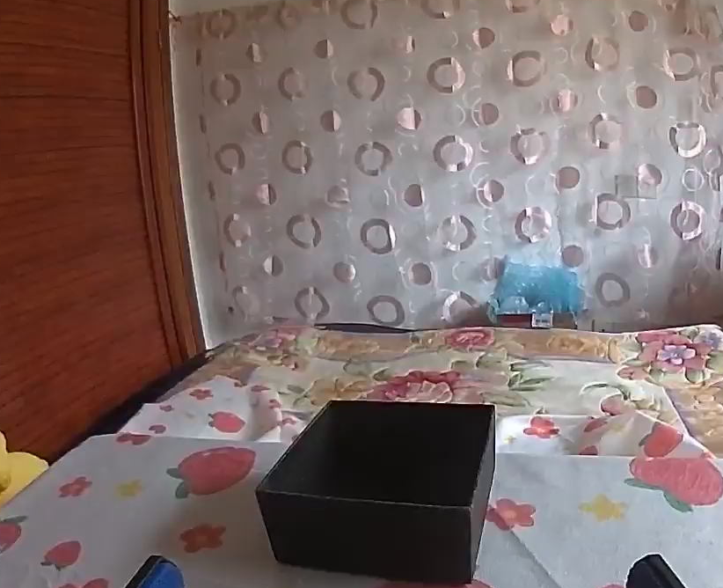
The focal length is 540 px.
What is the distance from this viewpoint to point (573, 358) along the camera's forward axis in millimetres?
1289

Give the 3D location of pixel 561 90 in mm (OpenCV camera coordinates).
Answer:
(744, -828, 1916)

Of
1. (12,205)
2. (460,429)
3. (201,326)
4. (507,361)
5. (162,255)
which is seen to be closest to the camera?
(460,429)

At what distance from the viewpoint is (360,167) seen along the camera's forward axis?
86.24 inches

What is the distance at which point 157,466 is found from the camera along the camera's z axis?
0.455 m

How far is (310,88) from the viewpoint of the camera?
7.115 feet

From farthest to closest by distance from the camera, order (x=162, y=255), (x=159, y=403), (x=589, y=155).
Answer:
(x=589, y=155) > (x=162, y=255) > (x=159, y=403)

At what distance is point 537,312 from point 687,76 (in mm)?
1161

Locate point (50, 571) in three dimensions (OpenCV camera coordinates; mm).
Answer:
(-235, 186, 311)

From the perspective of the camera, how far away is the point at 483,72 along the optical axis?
6.509ft

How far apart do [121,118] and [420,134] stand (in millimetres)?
1193

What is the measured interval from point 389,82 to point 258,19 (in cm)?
67.5

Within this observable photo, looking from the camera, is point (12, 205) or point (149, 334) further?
point (149, 334)

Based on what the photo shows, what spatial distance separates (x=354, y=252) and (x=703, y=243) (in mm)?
1433

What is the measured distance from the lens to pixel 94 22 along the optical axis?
113.3 cm

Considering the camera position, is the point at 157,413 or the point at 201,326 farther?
the point at 201,326

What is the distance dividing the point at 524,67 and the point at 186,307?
151.7 centimetres

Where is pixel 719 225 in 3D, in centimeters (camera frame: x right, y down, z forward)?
(140.2, -34.7, 182.1)

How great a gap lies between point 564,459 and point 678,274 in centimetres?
188.1

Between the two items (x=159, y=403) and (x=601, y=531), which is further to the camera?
(x=159, y=403)

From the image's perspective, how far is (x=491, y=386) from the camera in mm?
1200

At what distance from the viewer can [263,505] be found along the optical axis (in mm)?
297

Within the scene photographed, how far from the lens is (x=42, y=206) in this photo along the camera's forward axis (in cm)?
102.4
